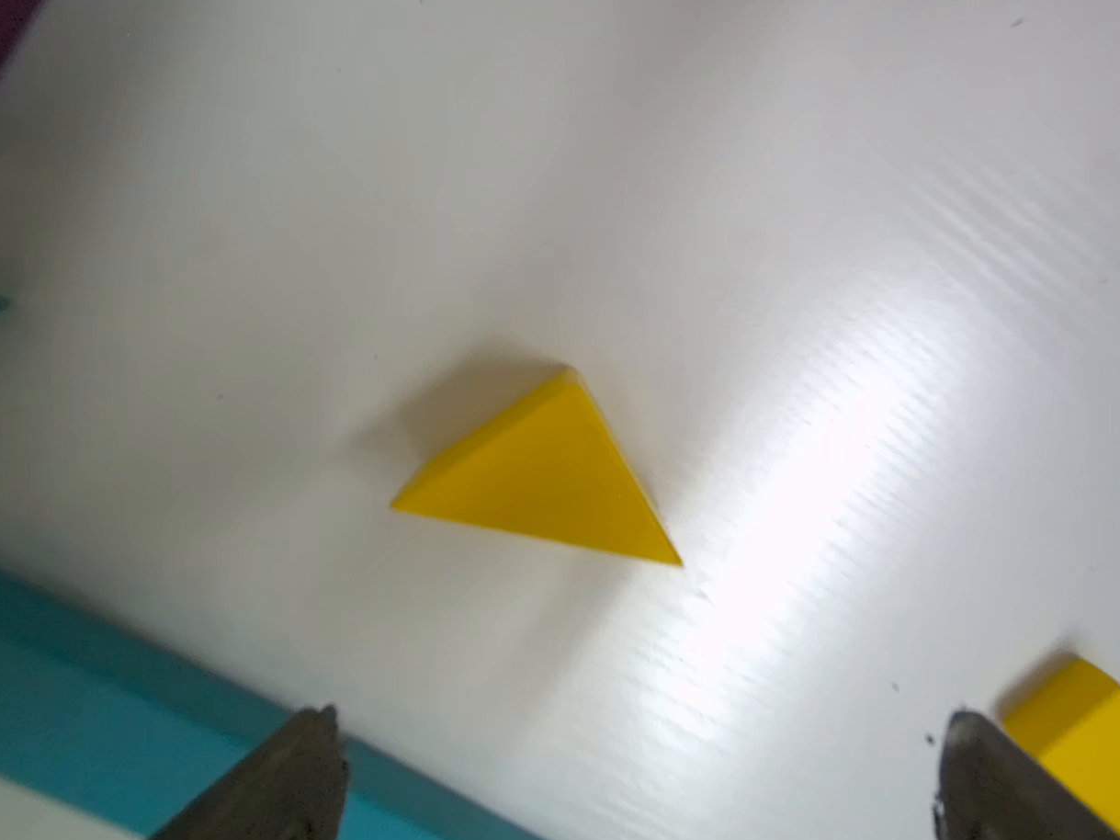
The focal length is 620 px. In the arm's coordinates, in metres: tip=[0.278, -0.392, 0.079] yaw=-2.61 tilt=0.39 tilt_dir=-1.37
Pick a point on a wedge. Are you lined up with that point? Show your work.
Wedge: at (553, 481)
Going straight down, the gripper lands at: (609, 586)
Error right in the image ≈ -0.014 m
Error up in the image ≈ 0.029 m
Image right, in the arm's axes = (cos(yaw), sin(yaw)) = (cos(-2.61), sin(-2.61)) = (-0.862, -0.507)
Image up, in the arm's axes = (-sin(yaw), cos(yaw)) = (0.507, -0.862)
Move = error right × image right + error up × image up = -0.014 × (-0.862, -0.507) + 0.029 × (0.507, -0.862) = (0.027, -0.018) m
Target = tip + move = (0.278, -0.392) + (0.027, -0.018) = (0.305, -0.410) m
Length of the move = √(0.027² + (-0.018)²) = 0.032 m
Lined up (within 0.02 m)? 0.032 ≥ 0.02, so no
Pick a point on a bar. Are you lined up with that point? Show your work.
Bar: at (142, 754)
Going straight down, the gripper lands at: (609, 586)
Error right in the image ≈ -0.102 m
Error up in the image ≈ -0.025 m
Image right, in the arm's axes = (cos(yaw), sin(yaw)) = (cos(-2.61), sin(-2.61)) = (-0.862, -0.507)
Image up, in the arm's axes = (-sin(yaw), cos(yaw)) = (0.507, -0.862)
Move = error right × image right + error up × image up = -0.102 × (-0.862, -0.507) + (-0.025) × (0.507, -0.862) = (0.075, 0.073) m
Target = tip + move = (0.278, -0.392) + (0.075, 0.073) = (0.353, -0.319) m
Length of the move = √(0.075² + 0.073²) = 0.105 m
Lined up (within 0.02 m)? 0.105 ≥ 0.02, so no
